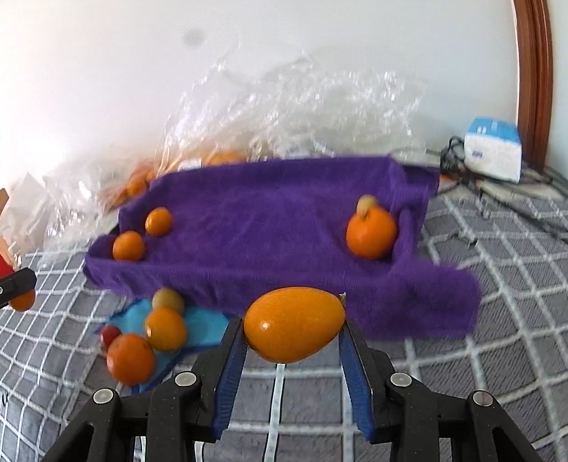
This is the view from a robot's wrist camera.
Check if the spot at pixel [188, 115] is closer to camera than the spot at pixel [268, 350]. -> no
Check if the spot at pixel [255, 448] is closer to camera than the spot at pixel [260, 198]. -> yes
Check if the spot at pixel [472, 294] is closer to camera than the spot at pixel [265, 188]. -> yes
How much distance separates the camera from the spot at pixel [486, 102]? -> 39.1 cm
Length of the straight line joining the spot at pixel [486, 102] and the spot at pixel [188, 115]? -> 55.0 cm
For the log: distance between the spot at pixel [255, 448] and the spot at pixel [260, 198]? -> 27.8 cm
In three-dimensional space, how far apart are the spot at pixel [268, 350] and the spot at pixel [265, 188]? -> 28.6 cm
